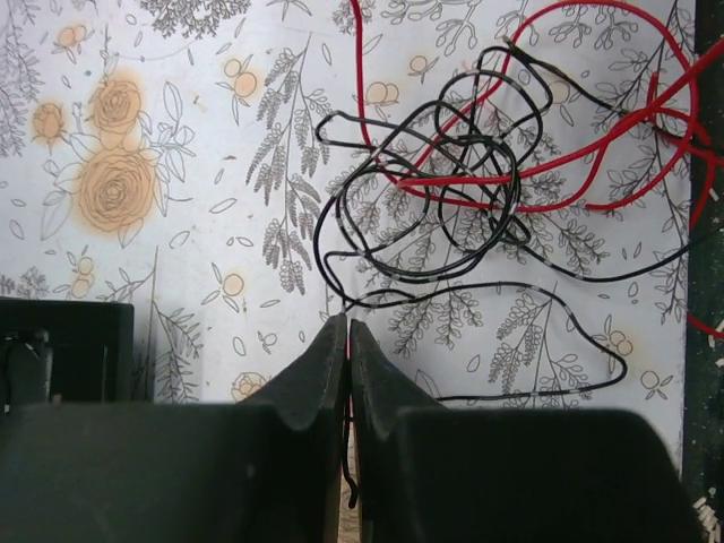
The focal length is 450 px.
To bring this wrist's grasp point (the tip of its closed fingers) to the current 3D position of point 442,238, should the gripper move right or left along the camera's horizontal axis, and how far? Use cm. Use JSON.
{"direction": "right", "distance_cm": 3.6}

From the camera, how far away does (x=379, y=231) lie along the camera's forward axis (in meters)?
0.17

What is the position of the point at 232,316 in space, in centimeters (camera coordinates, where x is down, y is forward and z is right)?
(1.7, 18.4, -5.0)

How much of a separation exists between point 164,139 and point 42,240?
7.8 cm

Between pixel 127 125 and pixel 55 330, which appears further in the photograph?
pixel 127 125

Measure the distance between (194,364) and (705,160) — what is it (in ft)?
0.68

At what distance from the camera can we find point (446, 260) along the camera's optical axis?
6.61 inches

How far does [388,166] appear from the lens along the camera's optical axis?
0.18 m

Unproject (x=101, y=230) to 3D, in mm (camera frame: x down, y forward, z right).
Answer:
(-21, 204, -116)

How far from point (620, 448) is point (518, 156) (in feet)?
0.50

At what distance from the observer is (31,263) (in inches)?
8.28

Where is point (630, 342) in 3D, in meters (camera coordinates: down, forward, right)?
(0.023, 0.151, 0.095)

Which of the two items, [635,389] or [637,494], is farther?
[635,389]

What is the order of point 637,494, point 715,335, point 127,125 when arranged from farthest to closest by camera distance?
point 127,125, point 715,335, point 637,494

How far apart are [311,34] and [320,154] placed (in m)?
0.06

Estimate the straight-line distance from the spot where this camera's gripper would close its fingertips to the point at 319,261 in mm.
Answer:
39

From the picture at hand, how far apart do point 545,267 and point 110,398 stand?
163 mm

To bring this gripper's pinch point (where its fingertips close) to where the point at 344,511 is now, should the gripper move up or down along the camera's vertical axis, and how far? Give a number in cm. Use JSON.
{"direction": "down", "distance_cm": 7.1}

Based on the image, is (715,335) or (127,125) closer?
(715,335)

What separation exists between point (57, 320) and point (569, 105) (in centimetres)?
19.8

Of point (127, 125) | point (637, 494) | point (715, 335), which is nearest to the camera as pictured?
point (637, 494)

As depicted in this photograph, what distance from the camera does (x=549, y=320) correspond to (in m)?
0.16

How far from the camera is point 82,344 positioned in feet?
0.50

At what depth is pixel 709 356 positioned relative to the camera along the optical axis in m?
0.15

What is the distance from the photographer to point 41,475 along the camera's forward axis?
1.21 inches

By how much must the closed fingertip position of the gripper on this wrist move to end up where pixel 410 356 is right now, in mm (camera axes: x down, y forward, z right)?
(13, 17, 23)

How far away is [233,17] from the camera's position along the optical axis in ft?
0.66
